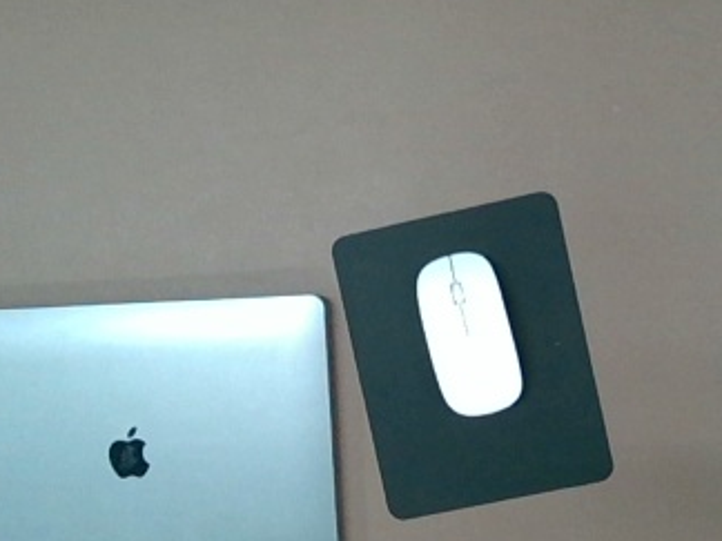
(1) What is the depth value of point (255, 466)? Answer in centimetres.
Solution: Around 63.7 cm.
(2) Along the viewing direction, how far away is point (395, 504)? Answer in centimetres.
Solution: Around 62.2 cm.
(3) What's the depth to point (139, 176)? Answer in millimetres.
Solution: Around 665 mm.
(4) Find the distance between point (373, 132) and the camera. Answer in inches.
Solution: Around 24.8 in.
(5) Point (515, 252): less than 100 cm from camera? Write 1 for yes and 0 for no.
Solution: 1
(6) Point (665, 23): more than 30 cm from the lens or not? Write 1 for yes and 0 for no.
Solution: 1
